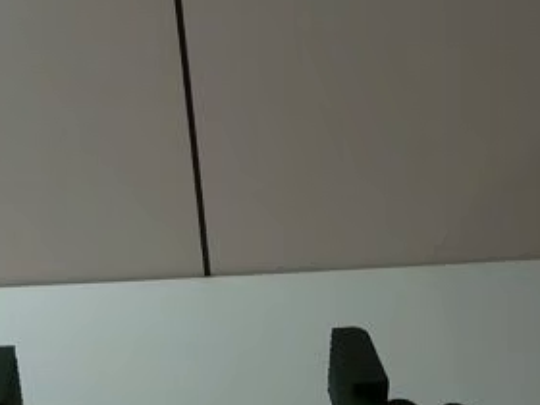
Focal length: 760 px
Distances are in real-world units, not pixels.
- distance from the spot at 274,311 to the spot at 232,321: 1.1 in.
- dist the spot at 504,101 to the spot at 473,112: 0.7 in.
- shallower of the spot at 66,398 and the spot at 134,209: The spot at 66,398.
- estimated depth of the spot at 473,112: 19.2 in.
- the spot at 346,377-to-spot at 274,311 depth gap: 13.2 in.
